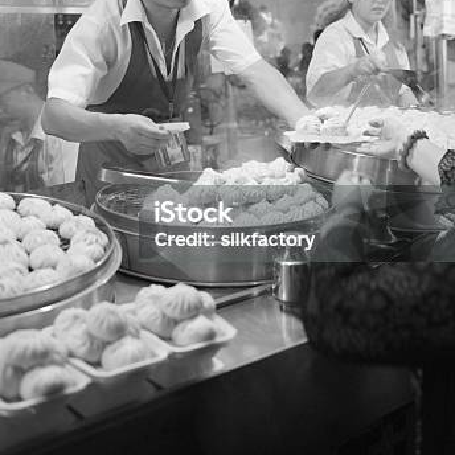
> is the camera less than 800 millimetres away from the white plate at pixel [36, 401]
no
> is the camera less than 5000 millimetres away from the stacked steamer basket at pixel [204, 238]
yes
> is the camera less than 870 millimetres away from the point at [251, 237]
no
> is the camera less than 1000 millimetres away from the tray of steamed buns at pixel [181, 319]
no
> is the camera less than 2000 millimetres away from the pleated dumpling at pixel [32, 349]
yes
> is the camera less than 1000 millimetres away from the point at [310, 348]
no
